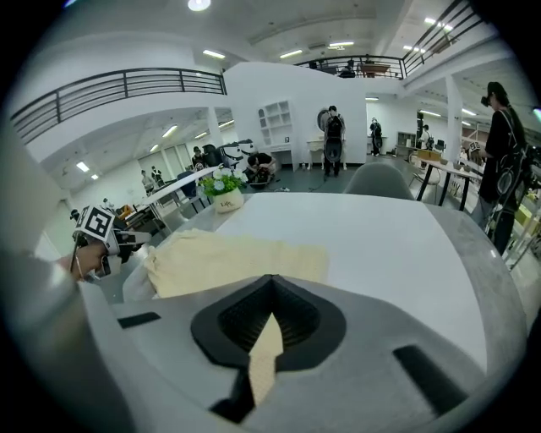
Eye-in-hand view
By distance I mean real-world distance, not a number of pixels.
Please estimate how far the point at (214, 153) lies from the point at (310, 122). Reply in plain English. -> The real-world distance between the point at (214, 153) and the point at (310, 122) is approximately 2.62 m.
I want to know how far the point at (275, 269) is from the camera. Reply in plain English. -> The scene depth at the point at (275, 269) is 0.25 m.
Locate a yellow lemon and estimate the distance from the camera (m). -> I can't answer that: there isn't a yellow lemon in the photo.
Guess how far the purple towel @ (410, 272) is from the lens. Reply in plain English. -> I can't tell, because I don't see any purple towel.
